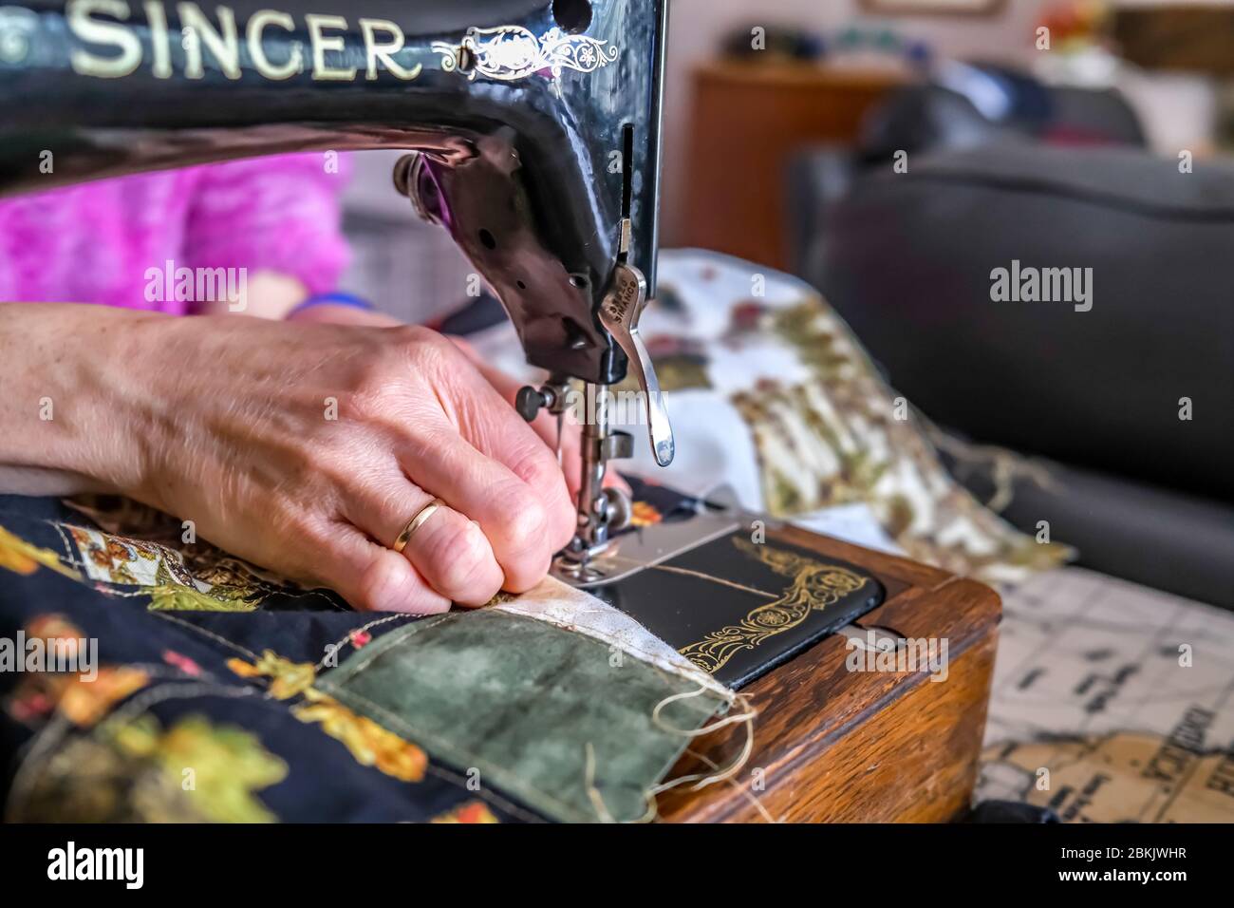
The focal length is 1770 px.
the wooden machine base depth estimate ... 0.46 m.
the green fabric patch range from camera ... 0.43 m.
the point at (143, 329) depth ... 0.49 m.
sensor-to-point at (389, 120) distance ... 0.46 m.
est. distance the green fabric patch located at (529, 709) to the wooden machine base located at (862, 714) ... 0.09 m.
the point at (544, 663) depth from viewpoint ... 0.45 m.
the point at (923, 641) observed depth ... 0.50 m.
